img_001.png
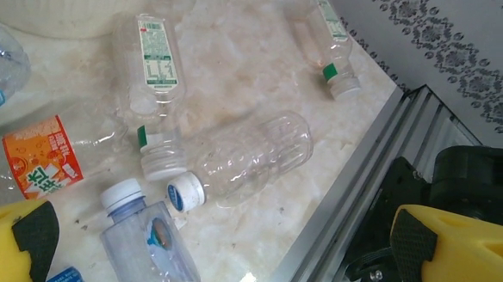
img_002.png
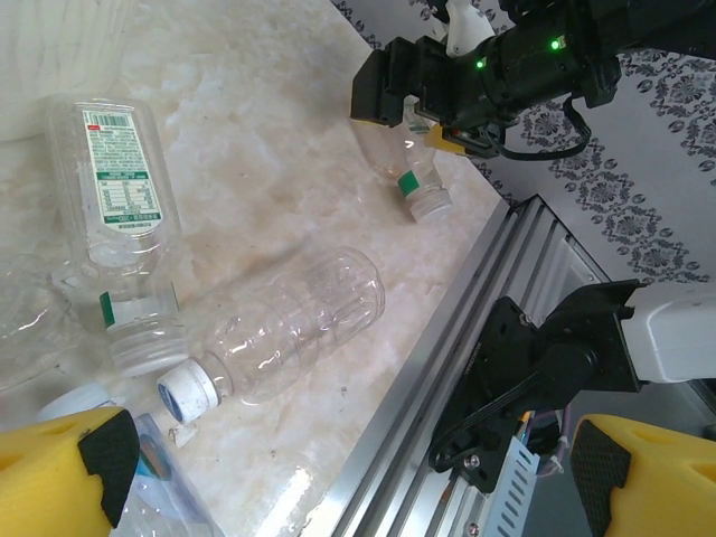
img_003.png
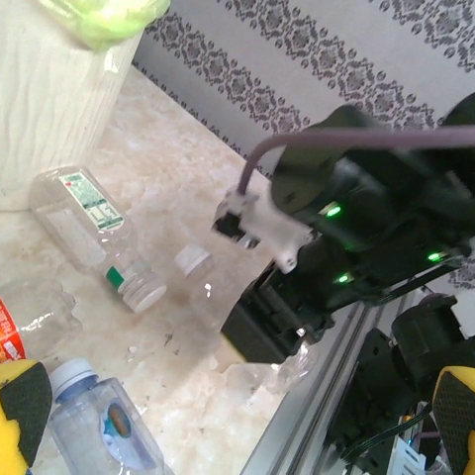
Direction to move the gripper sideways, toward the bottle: left.
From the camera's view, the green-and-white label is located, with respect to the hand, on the left.
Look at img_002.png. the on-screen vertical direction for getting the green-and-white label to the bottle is down
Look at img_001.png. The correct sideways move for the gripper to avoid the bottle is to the left.
